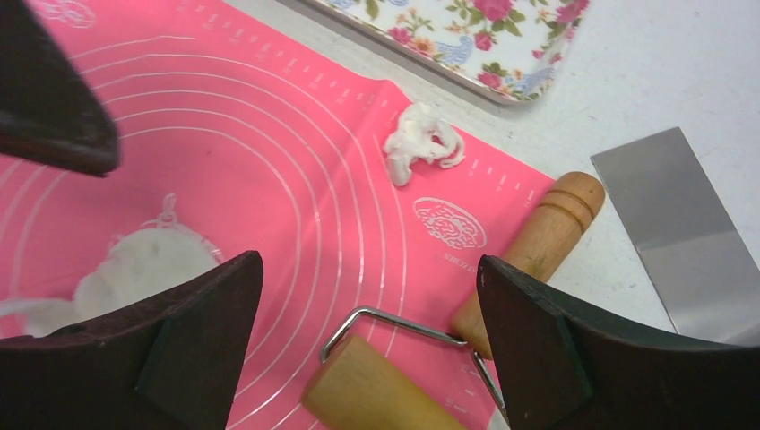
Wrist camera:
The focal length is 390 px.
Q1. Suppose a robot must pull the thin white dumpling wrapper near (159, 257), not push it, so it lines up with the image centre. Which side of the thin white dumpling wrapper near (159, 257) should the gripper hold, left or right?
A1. Right

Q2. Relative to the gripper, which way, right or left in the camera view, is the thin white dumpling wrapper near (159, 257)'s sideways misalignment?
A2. Left

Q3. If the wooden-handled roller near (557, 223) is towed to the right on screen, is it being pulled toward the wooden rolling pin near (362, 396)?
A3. No

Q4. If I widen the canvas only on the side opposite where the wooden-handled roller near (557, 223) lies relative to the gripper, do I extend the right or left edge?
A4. Left

